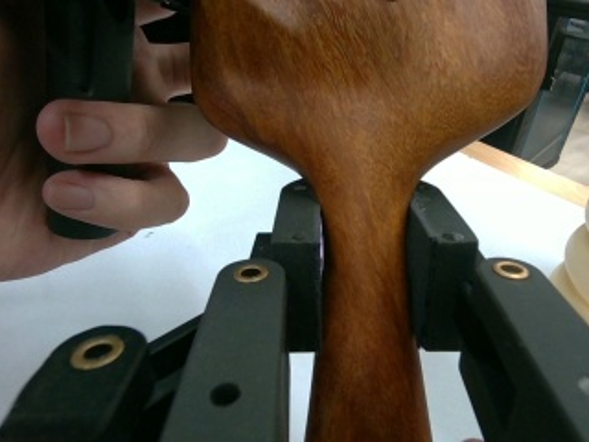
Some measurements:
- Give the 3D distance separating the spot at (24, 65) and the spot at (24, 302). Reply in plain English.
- I get 19.6 centimeters.
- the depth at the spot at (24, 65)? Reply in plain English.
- Looks like 13.2 centimeters.
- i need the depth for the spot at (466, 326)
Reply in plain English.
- It's 6.9 centimeters away.
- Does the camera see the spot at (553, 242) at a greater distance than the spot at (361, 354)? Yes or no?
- yes
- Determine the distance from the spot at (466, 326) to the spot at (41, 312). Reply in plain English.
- About 27.8 centimeters.
